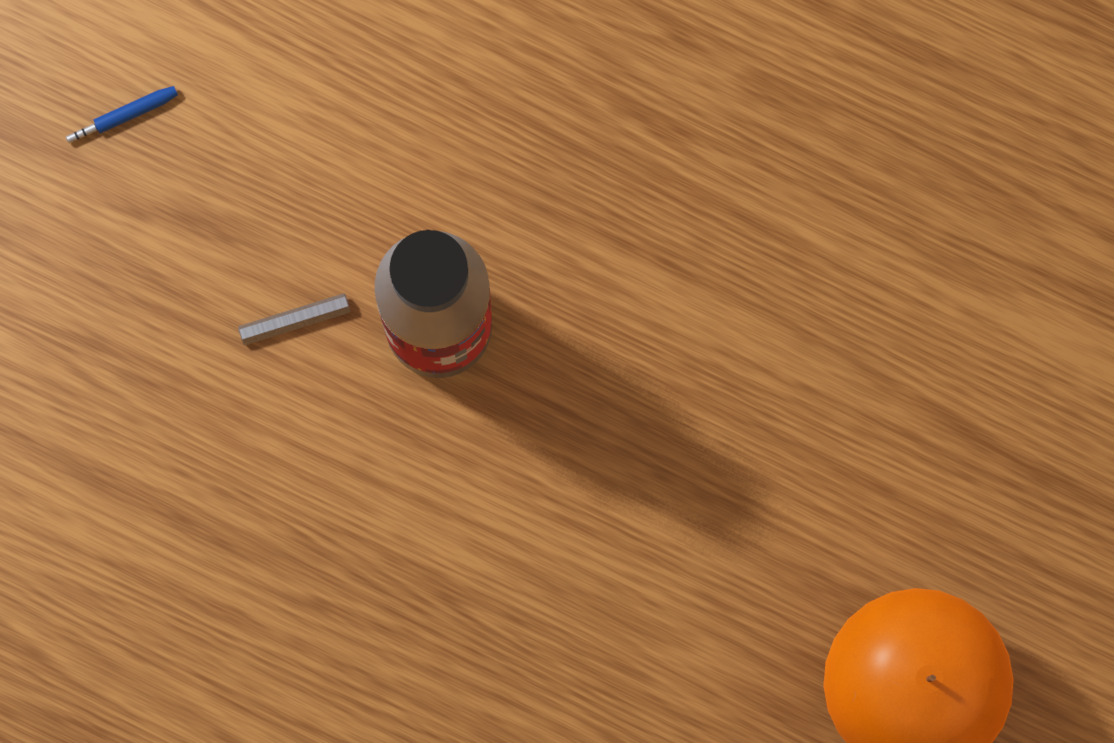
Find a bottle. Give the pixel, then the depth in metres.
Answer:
[434, 303], 1.186 metres

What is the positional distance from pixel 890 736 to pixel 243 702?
0.272 metres

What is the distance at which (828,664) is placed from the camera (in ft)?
4.156

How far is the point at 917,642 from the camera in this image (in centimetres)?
124.0

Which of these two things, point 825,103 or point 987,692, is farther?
point 825,103

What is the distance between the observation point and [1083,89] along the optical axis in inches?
52.90

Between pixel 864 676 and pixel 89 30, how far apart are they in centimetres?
43.4

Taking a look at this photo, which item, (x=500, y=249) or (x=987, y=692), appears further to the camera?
(x=500, y=249)

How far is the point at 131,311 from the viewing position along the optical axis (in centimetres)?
132.5

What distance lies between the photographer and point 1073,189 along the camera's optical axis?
4.387ft

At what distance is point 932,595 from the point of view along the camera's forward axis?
1.261 meters

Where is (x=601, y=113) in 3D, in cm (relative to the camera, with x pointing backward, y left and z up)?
(-134.0, -1.9, 11.1)

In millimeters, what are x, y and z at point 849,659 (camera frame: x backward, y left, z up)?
(-1250, -118, -116)

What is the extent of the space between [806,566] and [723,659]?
0.053 metres

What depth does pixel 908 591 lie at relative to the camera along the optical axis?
1268 millimetres

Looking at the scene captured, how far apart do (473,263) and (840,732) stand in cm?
24.5

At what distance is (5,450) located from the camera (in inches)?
51.83
